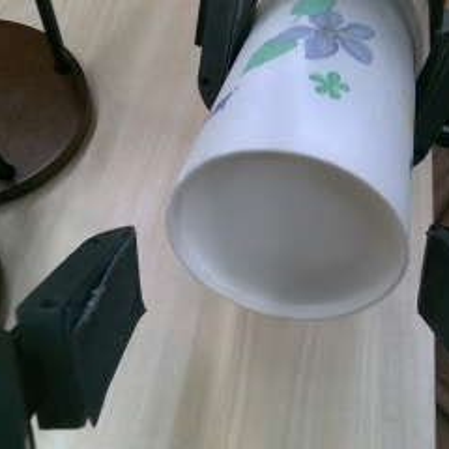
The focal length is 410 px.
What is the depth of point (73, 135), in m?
0.192
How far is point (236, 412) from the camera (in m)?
0.163
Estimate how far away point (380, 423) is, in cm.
16.7
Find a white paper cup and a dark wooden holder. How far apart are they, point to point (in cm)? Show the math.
White paper cup: pixel (289, 206), depth ≈ 8.6 cm
Dark wooden holder: pixel (27, 107), depth ≈ 19.5 cm
Gap across the image ≈ 12.5 cm
Depth gap = 19.5 - 8.6 = 10.9 cm
Distance = √(gap across the image² + depth gap²) = √(12.5² + 10.9²) = 16.6 cm
